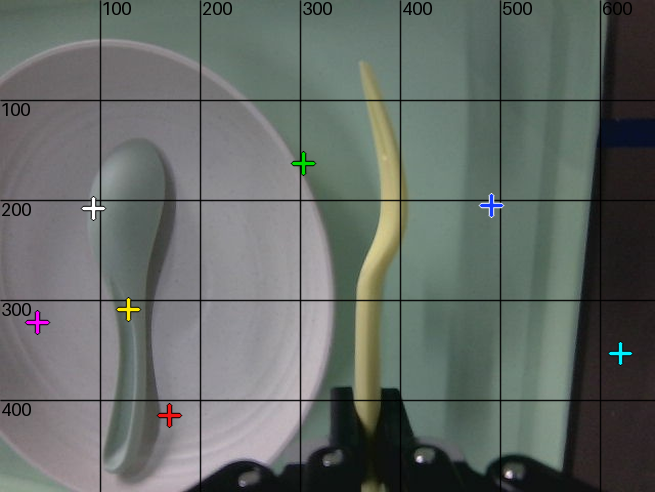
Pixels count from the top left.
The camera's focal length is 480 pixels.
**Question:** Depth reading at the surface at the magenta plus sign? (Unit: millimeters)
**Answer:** 234 millimeters

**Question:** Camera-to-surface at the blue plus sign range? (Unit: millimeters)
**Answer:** 179 millimeters

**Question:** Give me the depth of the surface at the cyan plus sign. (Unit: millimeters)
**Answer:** 175 millimeters

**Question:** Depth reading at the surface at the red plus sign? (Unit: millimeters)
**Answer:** 227 millimeters

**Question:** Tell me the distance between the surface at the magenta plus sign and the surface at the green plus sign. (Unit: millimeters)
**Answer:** 156 millimeters

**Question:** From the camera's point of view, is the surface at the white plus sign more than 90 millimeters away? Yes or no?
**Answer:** Yes

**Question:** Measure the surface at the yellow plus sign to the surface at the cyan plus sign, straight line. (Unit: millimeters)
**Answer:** 200 millimeters

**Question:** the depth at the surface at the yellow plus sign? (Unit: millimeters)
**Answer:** 210 millimeters

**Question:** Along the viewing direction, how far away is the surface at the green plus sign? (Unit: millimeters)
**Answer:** 195 millimeters

